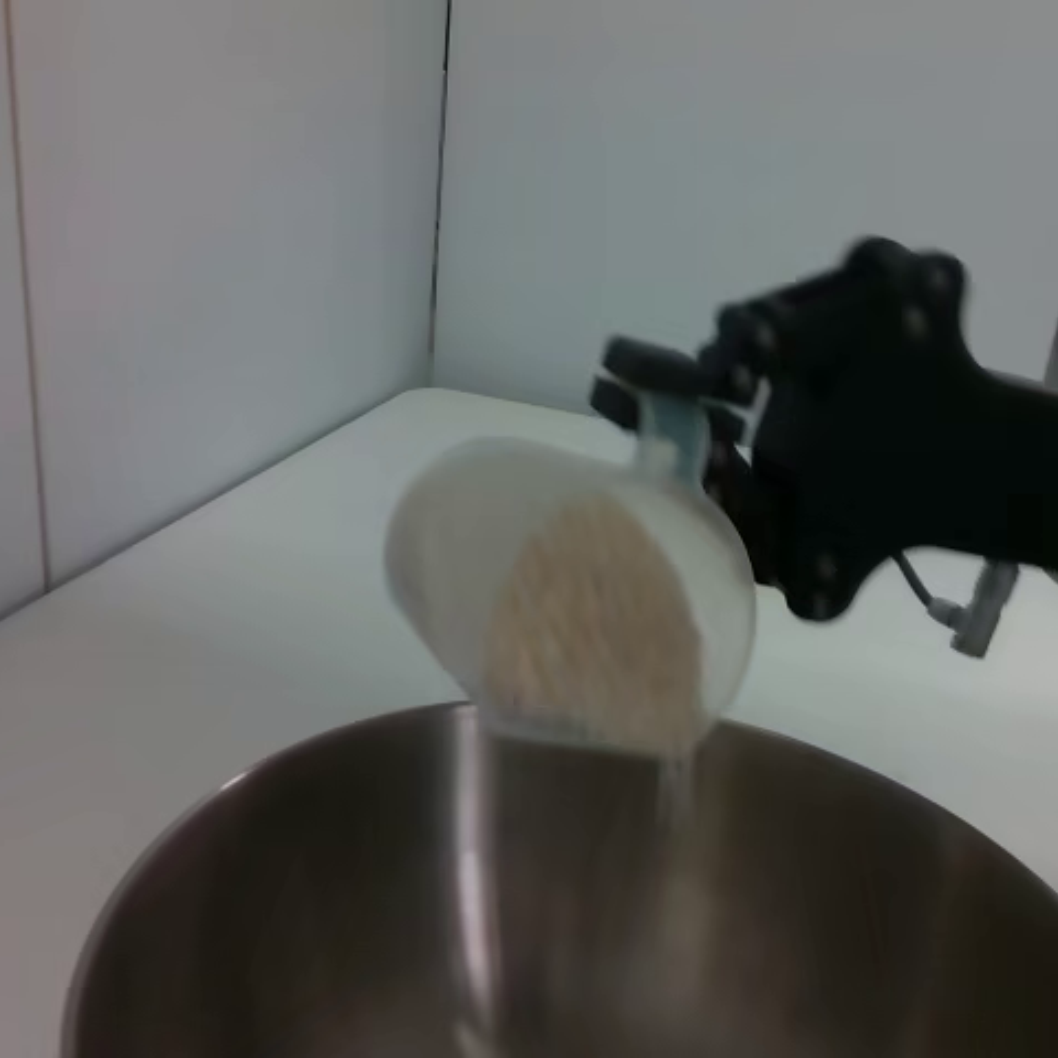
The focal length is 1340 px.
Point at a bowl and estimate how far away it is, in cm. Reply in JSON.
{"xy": [362, 929], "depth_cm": 36.2}
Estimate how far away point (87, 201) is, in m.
0.583
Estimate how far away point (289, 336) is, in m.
0.765
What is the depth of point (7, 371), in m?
0.560
